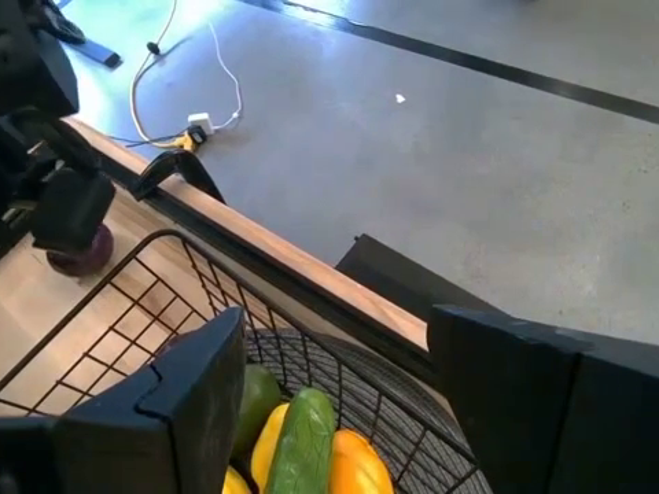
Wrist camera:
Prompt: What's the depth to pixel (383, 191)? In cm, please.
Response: 154.0 centimeters from the camera.

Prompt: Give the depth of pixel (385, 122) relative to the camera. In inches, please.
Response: About 66.8 inches.

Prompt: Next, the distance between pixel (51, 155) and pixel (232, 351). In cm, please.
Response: Roughly 34.7 centimeters.

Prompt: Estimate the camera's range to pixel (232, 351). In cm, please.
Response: Roughly 8.9 centimeters from the viewpoint.

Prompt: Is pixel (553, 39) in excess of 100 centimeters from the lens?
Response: Yes.

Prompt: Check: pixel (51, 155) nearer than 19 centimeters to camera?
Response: No.

